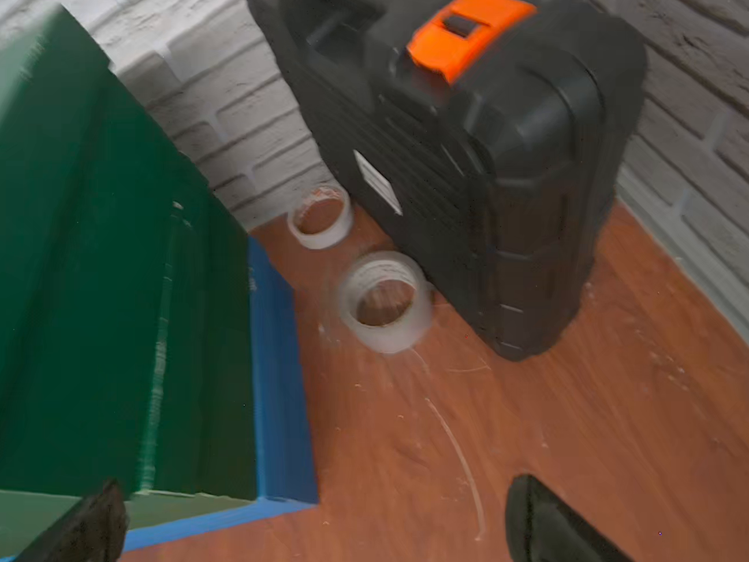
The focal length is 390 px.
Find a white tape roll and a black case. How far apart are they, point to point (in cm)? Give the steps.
White tape roll: at (379, 267), depth ≈ 44.5 cm
Black case: at (498, 151), depth ≈ 16.8 cm
Difference in the image plane ≈ 3.9 cm
Depth difference = 44.5 - 16.8 = 27.7 cm
Distance = √(difference in the image plane² + depth difference²) = √(3.9² + 27.7²) = 28.0 cm
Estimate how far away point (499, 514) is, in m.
0.327
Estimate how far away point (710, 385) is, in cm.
31.5
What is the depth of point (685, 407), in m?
0.314
